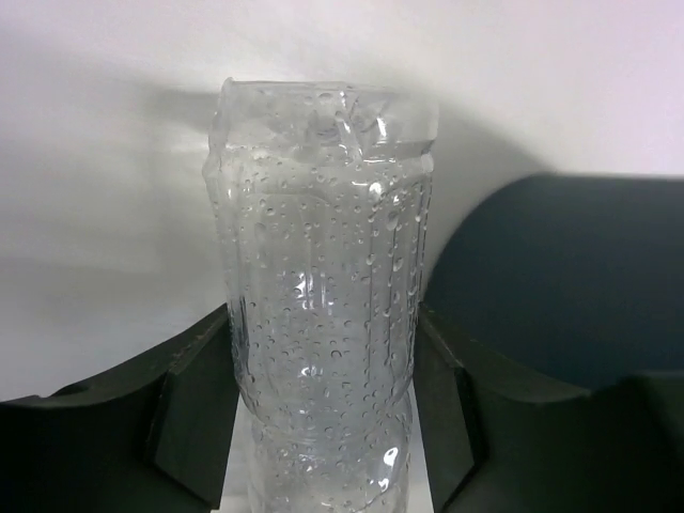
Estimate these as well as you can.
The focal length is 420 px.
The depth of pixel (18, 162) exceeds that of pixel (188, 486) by 1.3 inches.
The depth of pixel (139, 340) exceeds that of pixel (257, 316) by 1.5 inches.
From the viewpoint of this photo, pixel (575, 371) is 5.8 inches away.
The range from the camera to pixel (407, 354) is 5.3 inches.
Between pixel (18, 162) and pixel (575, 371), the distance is 7.7 inches.
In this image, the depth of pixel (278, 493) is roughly 5.4 inches.
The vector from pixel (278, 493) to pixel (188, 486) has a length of 2.1 inches.
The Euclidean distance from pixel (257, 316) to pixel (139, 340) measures 2.6 inches.
